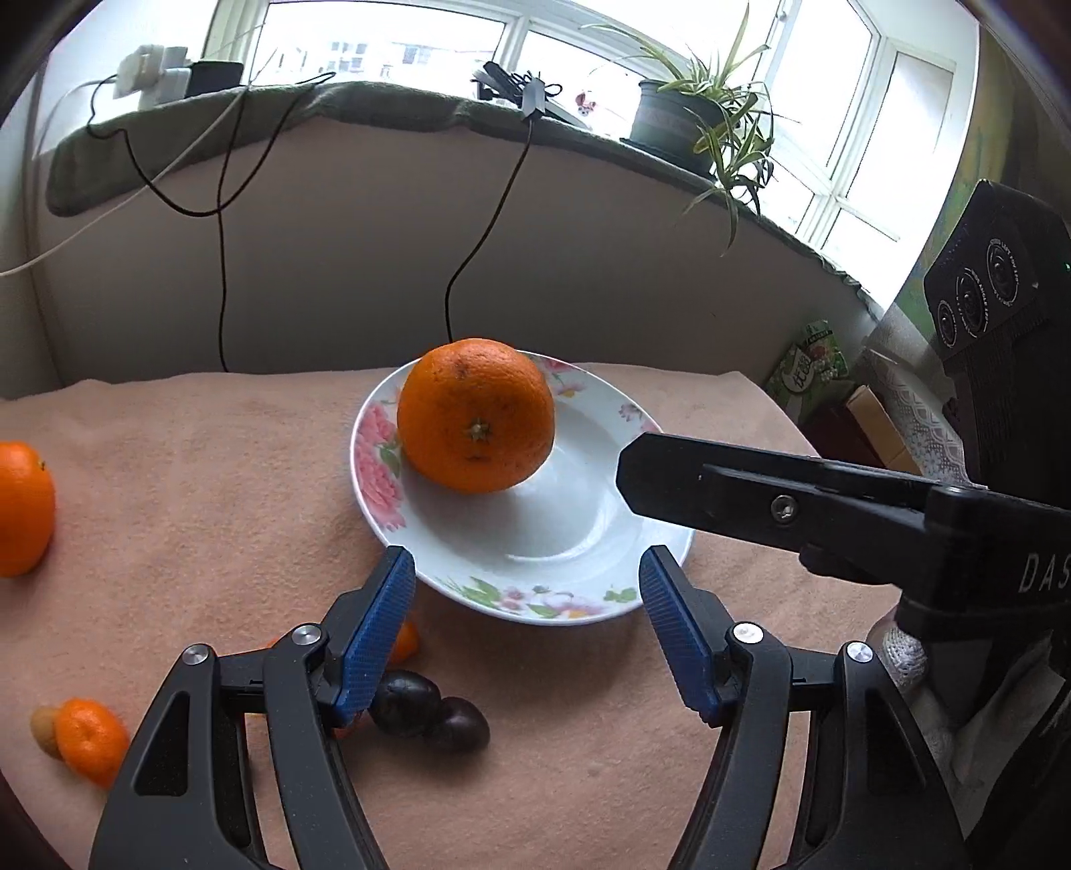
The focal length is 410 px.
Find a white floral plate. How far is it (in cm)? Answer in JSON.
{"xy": [590, 543], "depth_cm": 20.3}
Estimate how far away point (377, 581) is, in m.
0.094
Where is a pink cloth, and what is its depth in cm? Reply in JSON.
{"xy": [200, 482], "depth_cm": 16.1}
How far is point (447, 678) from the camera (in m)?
0.142
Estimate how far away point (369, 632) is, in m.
0.080
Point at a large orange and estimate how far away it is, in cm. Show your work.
Pixel: (477, 415)
Edge pixels: (397, 416), (555, 416)
Apparent span = 555 - 397 = 158 px
True span ≈ 7.0 cm
Depth = focal length × true span / apparent span = 410 × 7.0 / 158 = 18.2 cm
